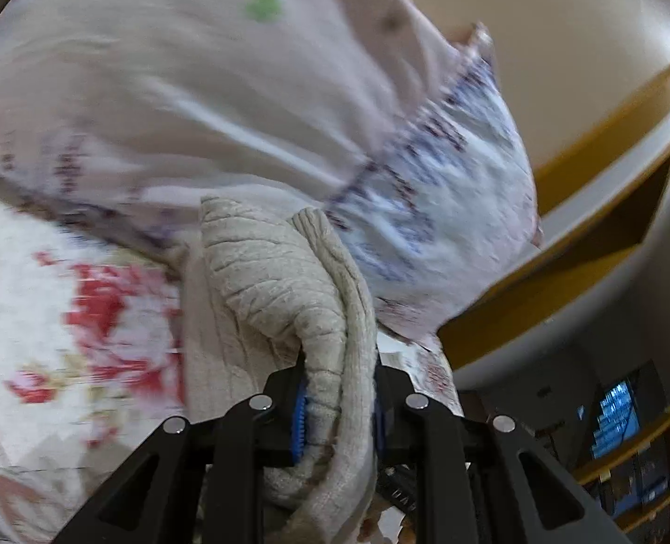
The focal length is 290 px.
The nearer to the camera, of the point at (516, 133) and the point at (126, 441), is the point at (126, 441).
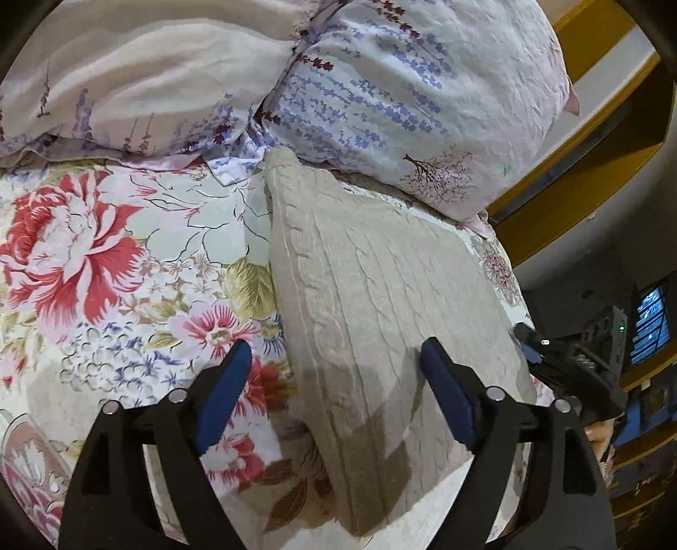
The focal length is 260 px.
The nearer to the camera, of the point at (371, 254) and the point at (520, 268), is the point at (371, 254).
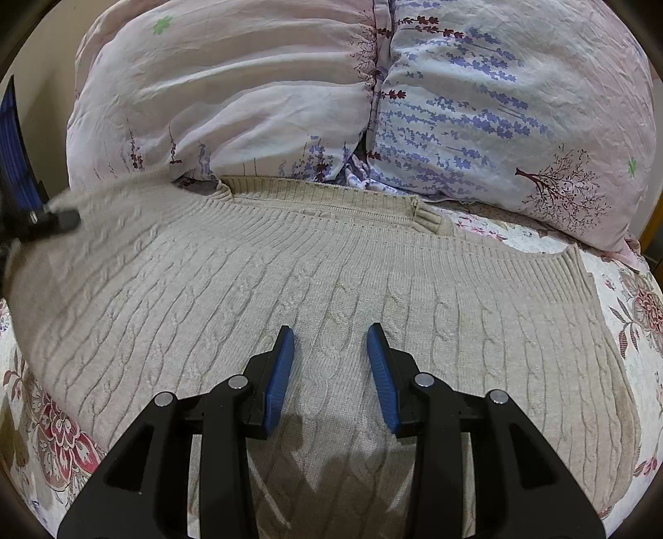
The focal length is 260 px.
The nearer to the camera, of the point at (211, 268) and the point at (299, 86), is the point at (211, 268).
